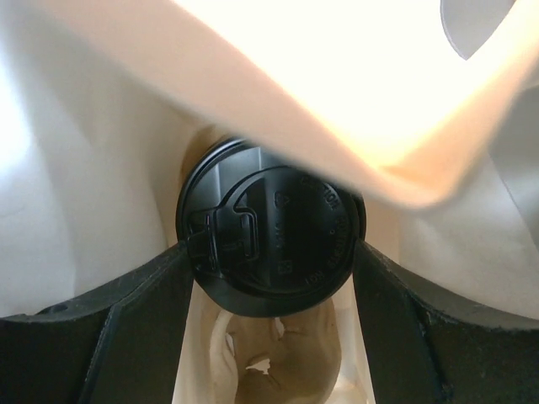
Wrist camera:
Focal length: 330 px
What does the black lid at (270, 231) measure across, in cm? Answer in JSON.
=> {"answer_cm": 8.0}
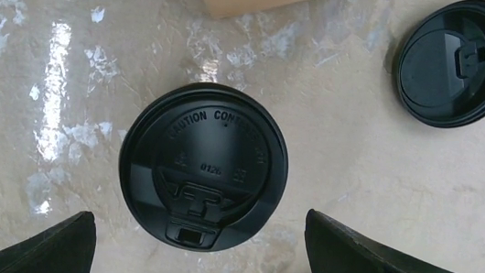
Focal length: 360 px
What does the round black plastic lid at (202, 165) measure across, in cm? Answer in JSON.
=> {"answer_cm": 8.4}
